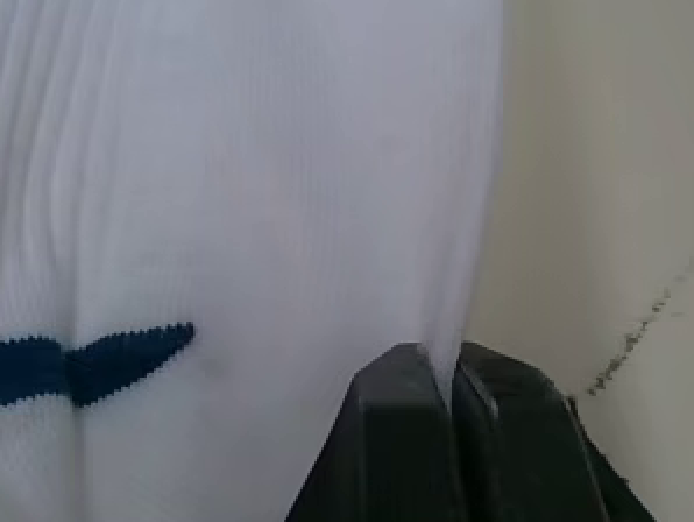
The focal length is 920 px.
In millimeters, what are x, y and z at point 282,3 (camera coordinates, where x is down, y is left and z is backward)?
(-35, 9, -126)

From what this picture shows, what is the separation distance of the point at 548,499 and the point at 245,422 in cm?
4.4

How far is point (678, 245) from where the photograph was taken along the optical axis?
0.408 ft

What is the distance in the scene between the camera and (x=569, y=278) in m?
0.123

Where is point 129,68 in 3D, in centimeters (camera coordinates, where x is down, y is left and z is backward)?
(-2.5, 2.9, -12.2)

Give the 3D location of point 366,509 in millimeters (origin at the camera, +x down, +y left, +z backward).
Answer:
(17, -1, -64)

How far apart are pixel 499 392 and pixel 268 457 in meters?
0.033

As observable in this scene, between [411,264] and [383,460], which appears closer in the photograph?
[383,460]

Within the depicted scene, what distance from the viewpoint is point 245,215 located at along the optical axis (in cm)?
11.1

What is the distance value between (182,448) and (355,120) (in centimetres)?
4.6

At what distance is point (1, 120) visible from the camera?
0.118 metres

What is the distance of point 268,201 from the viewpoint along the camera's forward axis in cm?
11.2

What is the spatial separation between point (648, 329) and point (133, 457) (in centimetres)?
6.8

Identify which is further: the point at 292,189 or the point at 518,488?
the point at 292,189

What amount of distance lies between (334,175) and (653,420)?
51 millimetres

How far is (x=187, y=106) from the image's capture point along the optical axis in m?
0.119

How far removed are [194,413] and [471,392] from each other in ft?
0.122

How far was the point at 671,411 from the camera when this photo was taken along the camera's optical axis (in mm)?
116

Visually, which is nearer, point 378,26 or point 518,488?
point 518,488

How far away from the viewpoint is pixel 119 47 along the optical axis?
0.406 feet

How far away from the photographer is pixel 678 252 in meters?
0.124
